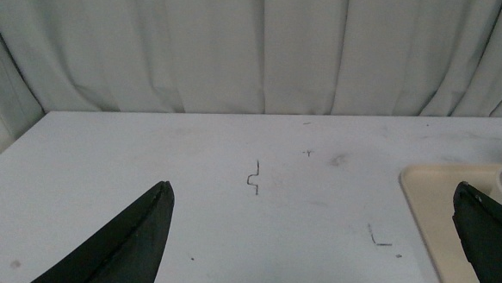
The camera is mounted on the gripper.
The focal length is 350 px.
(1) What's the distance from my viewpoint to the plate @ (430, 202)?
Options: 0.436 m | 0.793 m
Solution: 0.436 m
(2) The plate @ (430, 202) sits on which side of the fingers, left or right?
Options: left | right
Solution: right
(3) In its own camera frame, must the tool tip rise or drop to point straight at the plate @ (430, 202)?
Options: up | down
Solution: down
